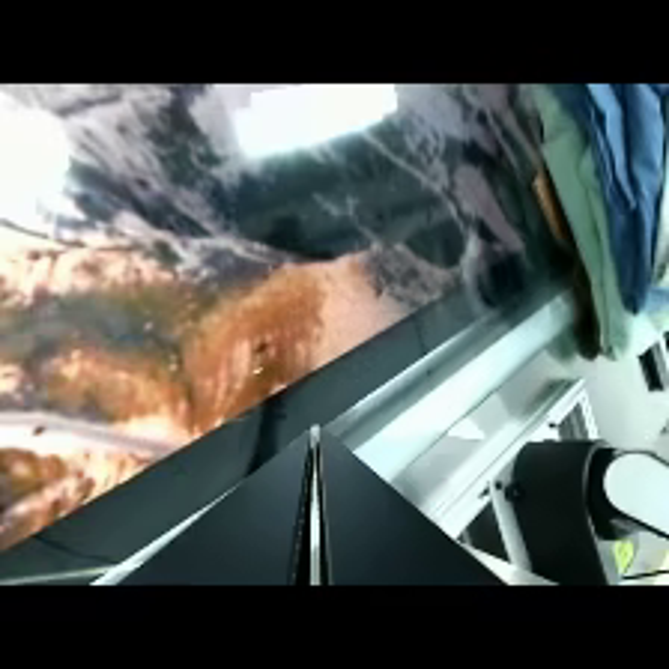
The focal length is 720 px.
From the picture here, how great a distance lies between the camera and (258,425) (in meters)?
0.504

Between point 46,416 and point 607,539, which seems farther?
point 607,539

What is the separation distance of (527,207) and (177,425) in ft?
1.740

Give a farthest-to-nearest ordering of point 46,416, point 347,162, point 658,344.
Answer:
point 658,344 > point 347,162 > point 46,416

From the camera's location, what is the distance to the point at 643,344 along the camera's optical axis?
2.839ft

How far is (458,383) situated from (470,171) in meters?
0.225

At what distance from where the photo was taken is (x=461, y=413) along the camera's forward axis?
0.665 meters

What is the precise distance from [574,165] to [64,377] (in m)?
0.642

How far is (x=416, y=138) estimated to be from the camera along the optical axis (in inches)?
26.30

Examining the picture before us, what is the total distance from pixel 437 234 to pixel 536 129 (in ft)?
0.844

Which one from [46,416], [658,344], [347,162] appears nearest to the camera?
[46,416]

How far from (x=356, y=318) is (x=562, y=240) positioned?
388mm

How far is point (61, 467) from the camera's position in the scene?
392mm

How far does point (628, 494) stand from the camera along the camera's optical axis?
0.614 m

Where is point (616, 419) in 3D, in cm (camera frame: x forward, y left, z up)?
(92.9, -39.5, -9.6)

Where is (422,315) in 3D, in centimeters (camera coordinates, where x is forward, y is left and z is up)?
(65.2, -10.0, 2.8)

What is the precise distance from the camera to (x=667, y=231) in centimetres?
79.6

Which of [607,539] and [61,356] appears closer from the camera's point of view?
[61,356]

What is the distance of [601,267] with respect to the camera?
0.834 m

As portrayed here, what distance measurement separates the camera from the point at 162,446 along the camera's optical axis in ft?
1.444

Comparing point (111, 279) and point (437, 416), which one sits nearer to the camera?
point (111, 279)

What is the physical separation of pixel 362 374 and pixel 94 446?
248 mm

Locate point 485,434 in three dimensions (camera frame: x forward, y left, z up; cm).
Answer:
(69.4, -16.8, -8.6)
